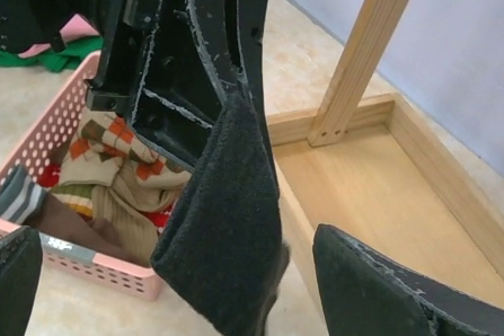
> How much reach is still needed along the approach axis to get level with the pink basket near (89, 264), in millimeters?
Around 153 millimeters to go.
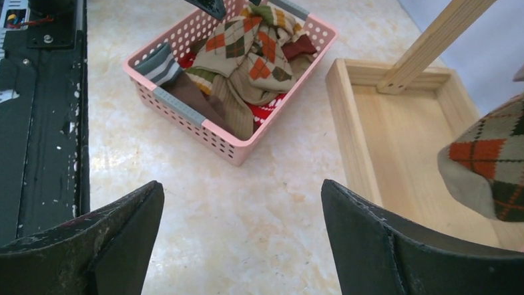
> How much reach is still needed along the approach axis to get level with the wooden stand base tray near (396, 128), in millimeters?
Around 269 millimeters to go.
